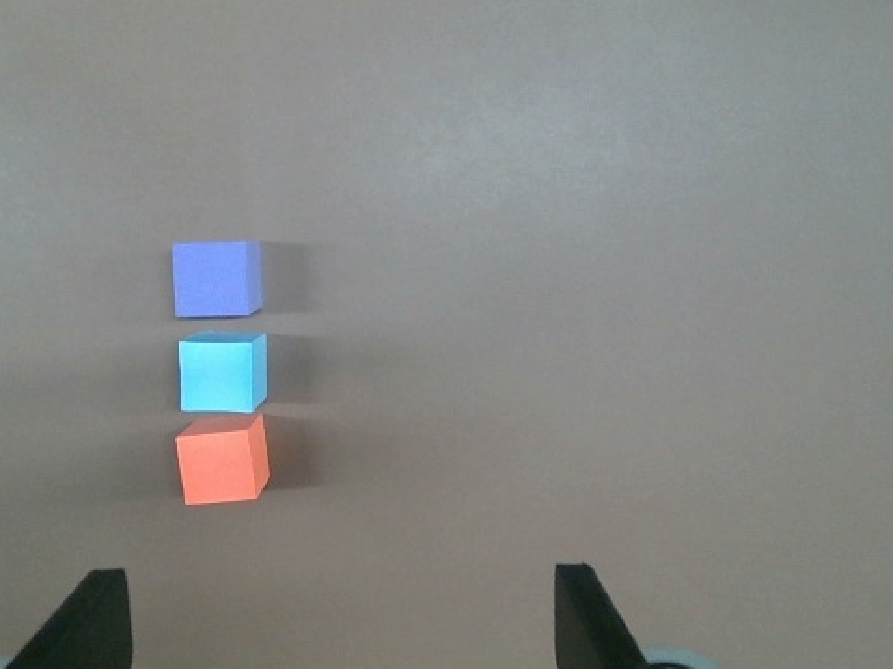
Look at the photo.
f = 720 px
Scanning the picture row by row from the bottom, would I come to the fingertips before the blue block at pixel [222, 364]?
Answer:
yes
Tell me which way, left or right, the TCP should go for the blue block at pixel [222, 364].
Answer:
left
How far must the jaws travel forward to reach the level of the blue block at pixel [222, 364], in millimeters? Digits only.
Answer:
428
